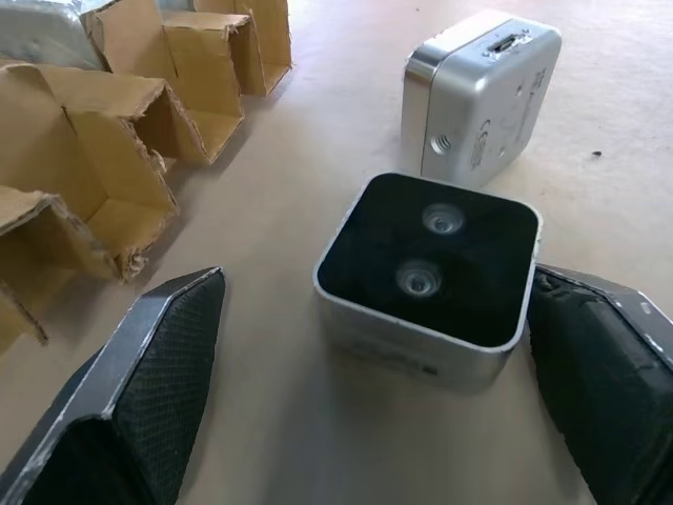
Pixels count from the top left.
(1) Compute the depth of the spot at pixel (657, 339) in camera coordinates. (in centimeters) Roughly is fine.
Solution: Its depth is about 6 centimeters.
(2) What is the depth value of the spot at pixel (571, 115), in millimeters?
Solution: It's 148 millimeters away.
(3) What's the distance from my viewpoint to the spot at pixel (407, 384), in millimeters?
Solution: Approximately 91 millimeters.
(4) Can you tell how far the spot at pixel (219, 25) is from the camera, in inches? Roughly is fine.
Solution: Maybe 5 inches.
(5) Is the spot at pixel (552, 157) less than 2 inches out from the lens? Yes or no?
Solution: no
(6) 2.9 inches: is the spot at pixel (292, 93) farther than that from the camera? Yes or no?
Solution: yes
